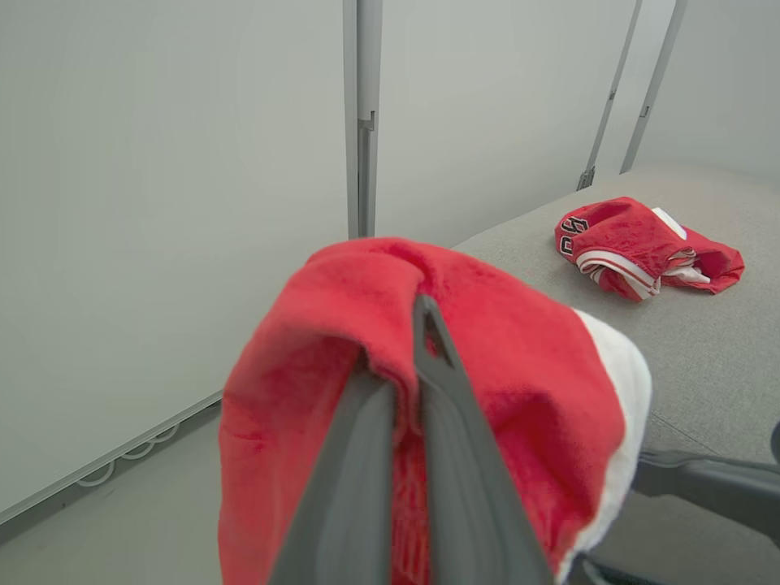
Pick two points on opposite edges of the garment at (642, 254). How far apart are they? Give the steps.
Actual span ≈ 21.2 cm
Edge pixels: (567, 213), (714, 294)
Apparent span = √((714 − 567)² + (294 − 213)²) = 168 px
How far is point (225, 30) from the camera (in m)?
0.47
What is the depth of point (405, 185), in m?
0.83
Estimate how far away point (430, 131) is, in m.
0.81
